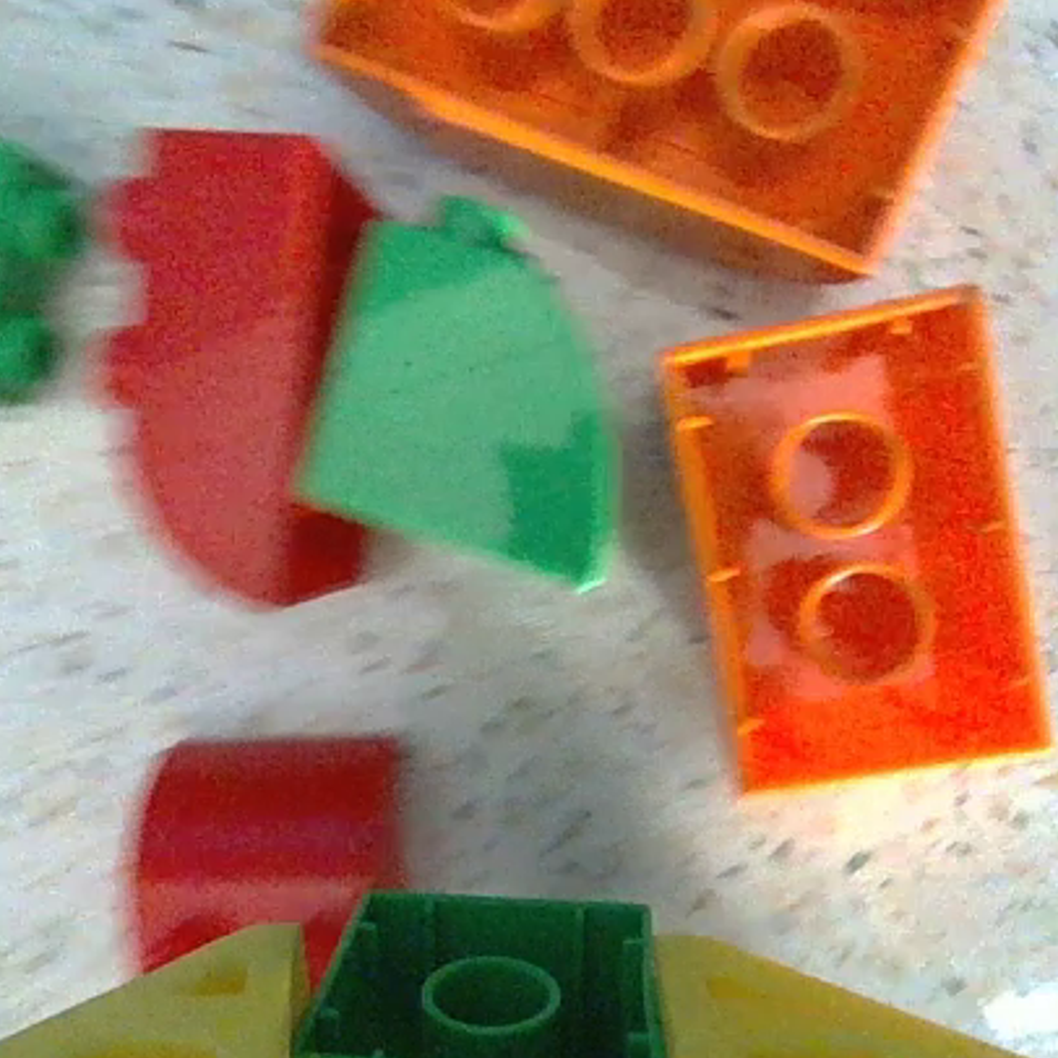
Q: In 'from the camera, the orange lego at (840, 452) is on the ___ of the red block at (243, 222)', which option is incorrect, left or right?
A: Left.
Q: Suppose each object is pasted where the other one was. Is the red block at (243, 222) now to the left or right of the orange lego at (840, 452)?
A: Right.
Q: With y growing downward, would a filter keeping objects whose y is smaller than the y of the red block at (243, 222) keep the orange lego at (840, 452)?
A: No.
